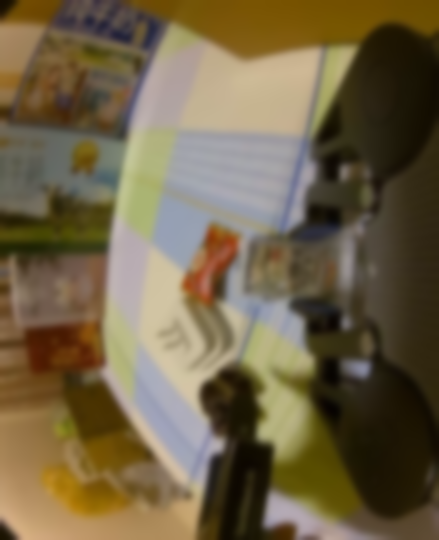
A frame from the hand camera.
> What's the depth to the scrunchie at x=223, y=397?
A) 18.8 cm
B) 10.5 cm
A
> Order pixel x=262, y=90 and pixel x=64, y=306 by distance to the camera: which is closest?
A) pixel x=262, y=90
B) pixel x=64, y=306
A
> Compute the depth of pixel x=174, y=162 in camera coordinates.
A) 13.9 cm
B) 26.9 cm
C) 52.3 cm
B
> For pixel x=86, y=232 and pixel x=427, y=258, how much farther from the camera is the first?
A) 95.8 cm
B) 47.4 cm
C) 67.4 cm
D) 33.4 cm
D
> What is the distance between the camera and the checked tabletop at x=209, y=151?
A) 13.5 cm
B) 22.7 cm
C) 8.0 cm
B
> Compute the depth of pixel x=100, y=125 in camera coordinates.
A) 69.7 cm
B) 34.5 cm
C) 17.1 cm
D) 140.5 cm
B
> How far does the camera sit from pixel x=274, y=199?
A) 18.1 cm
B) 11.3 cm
A
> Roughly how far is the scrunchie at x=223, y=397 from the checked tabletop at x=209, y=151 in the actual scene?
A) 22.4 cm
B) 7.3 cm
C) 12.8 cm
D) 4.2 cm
A
